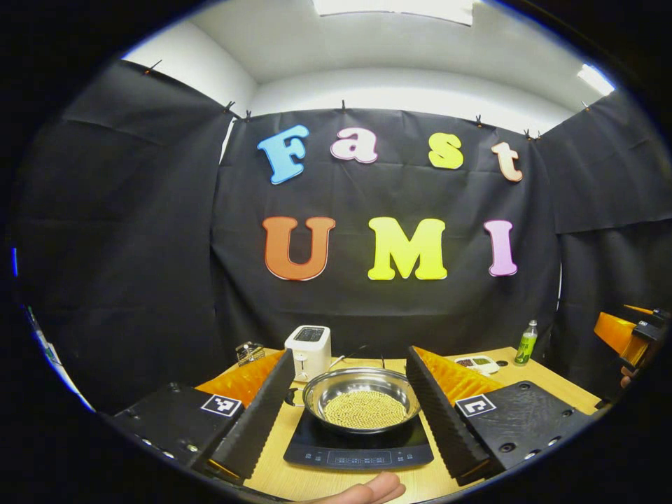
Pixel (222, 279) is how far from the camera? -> It's 1038 millimeters away.
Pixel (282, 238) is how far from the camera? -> It's 1039 millimeters away.
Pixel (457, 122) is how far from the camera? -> It's 926 millimeters away.
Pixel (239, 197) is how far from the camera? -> It's 1077 millimeters away.
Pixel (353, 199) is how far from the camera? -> It's 1008 millimeters away.
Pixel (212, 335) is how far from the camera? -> It's 1015 millimeters away.
